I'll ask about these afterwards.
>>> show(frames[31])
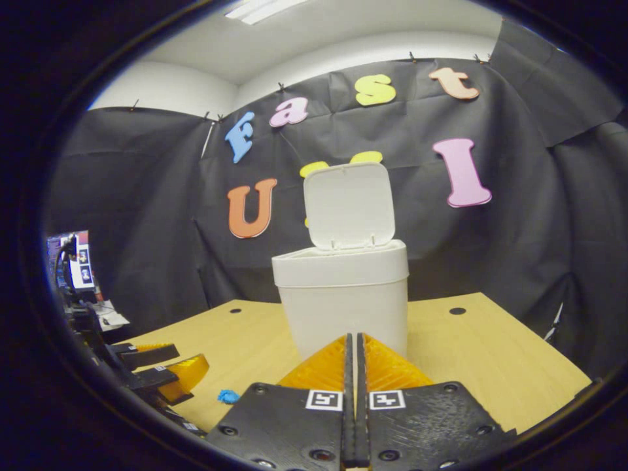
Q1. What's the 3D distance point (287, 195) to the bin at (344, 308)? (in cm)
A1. ~74.2cm.

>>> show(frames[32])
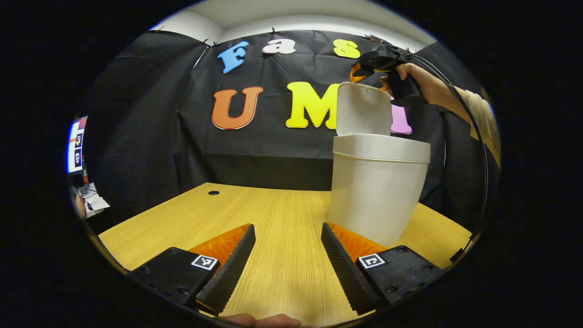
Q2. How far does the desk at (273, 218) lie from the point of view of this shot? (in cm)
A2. ~40.2cm.

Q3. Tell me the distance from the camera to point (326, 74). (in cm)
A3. ~64.2cm.

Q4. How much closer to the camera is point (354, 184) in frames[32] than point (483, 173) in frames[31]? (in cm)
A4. 30.7cm.

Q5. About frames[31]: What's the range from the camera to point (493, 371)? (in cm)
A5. ~19.1cm.

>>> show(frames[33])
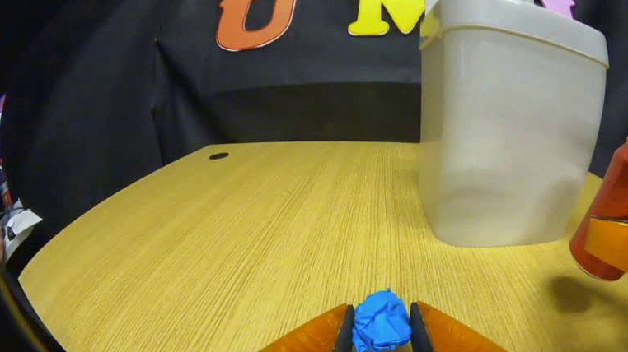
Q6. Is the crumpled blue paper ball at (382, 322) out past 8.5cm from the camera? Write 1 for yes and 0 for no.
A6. 1

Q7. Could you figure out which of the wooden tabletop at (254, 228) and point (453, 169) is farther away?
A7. The wooden tabletop at (254, 228).

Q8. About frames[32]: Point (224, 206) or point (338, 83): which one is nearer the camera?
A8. Point (224, 206).

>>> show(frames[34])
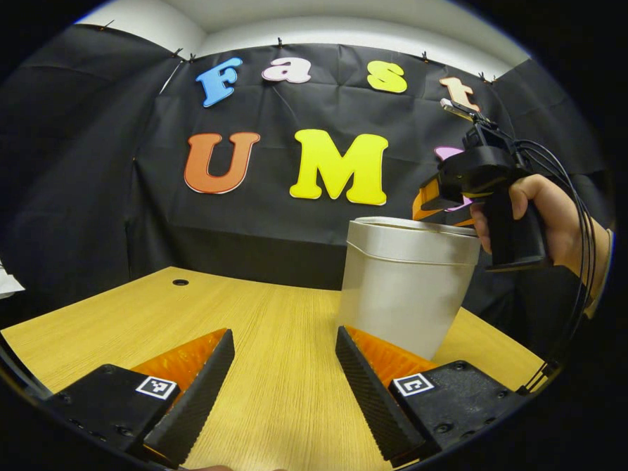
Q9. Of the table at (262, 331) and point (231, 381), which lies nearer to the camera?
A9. Point (231, 381).

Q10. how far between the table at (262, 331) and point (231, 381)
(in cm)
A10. ~16.4cm.

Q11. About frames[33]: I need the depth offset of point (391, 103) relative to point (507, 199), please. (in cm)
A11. ~45.0cm.

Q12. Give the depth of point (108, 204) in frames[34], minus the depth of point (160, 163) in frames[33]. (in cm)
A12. -24.8cm.

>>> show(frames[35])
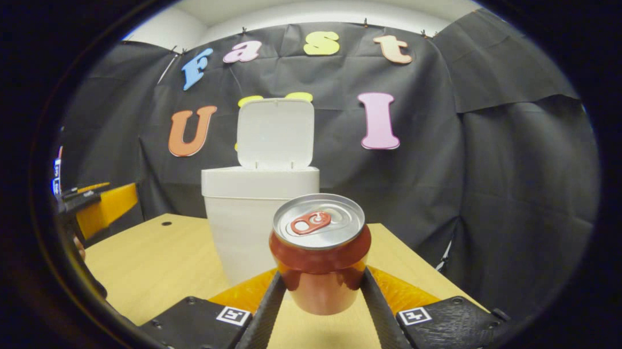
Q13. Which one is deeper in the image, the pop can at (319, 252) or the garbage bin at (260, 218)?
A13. The garbage bin.

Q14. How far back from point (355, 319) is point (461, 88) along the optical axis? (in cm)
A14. ~35.6cm.

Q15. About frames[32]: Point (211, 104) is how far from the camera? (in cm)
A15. ~68.2cm.

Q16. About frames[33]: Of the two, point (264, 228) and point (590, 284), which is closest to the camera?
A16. Point (590, 284).

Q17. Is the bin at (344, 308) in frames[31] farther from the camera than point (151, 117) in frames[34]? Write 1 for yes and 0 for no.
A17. 0

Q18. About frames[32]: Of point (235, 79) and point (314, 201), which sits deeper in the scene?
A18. Point (235, 79).

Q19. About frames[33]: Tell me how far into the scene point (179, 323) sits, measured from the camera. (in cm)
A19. ~16.1cm.

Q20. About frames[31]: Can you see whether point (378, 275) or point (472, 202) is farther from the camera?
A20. Point (472, 202).

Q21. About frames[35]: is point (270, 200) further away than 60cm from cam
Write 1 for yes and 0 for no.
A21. 0

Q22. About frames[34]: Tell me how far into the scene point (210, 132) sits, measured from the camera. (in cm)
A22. ~74.1cm.

